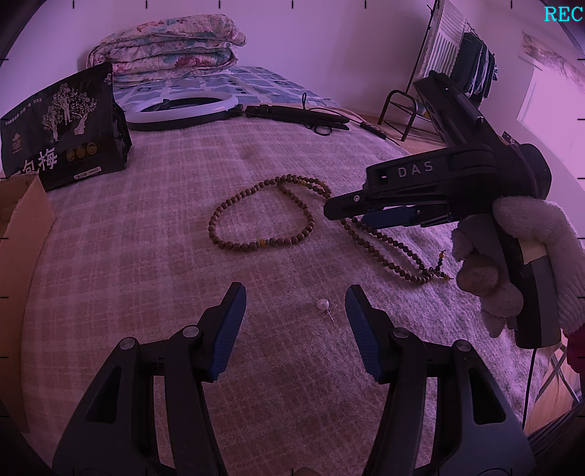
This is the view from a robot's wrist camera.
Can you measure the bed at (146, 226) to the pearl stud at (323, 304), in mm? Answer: 165 millimeters.
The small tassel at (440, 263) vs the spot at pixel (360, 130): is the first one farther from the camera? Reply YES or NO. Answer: NO.
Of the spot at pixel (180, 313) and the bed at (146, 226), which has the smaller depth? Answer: The spot at pixel (180, 313).
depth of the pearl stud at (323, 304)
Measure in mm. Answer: 154 millimeters.
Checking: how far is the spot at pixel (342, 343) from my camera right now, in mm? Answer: 140 millimeters.
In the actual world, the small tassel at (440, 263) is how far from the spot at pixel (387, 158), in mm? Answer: 242 millimeters.
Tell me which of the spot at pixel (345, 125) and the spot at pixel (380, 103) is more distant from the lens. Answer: The spot at pixel (380, 103).
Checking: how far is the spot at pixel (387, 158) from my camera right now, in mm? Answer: 373 millimeters.
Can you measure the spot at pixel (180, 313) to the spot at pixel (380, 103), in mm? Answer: 2323 millimeters.
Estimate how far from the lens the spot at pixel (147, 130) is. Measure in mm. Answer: 302 millimeters.
